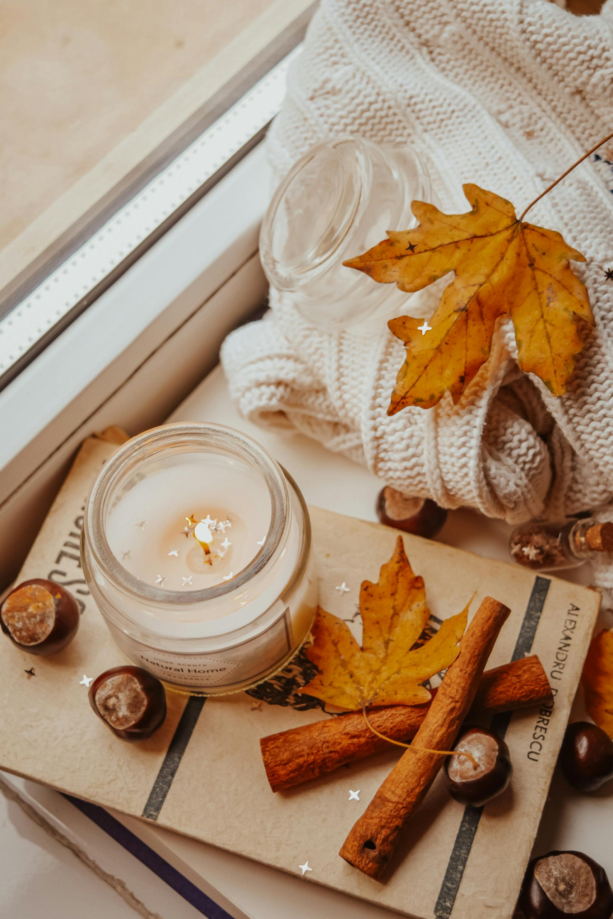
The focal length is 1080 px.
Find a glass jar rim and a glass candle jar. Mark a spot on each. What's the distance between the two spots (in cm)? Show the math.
Glass jar rim: at (179, 444), depth ≈ 39.0 cm
Glass candle jar: at (199, 558), depth ≈ 39.4 cm
Offset in the image plane ≈ 4.2 cm
Depth offset = 39.4 − 39.0 = 0.4 cm
Total distance = √(offset in the image plane² + depth offset²) = √(4.2² + 0.4²) = 4.2 cm
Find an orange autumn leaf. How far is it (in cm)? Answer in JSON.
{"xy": [480, 297], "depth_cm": 38.7}
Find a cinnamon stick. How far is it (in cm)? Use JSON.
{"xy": [393, 723], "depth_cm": 38.9}
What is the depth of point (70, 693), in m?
0.411
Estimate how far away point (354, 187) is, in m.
0.411
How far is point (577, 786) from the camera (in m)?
0.395
